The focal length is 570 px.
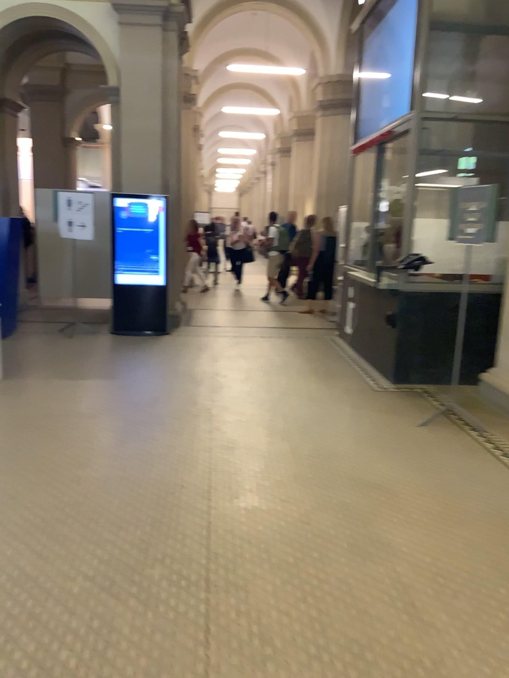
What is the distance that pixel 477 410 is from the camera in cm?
461

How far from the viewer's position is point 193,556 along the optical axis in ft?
8.30

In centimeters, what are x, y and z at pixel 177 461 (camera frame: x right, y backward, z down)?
(-47, -352, 80)

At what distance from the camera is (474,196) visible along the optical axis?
4.14 meters

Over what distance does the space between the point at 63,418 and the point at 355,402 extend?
2.36 metres

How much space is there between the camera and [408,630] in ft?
6.94

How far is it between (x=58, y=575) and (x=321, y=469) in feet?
5.50

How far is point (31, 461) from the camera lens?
3.44m

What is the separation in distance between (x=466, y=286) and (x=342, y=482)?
6.15ft

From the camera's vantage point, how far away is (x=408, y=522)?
290 centimetres

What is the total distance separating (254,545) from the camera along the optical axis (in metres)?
2.63

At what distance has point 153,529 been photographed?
2734mm

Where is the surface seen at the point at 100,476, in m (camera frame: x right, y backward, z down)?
(-0.88, -3.27, 0.84)

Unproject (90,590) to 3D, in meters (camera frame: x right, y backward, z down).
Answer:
(-0.66, -2.28, 1.04)

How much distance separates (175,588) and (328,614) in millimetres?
624

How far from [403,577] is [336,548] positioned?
1.08ft

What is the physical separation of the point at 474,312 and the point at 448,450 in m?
1.28

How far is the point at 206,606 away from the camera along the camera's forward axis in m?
2.20
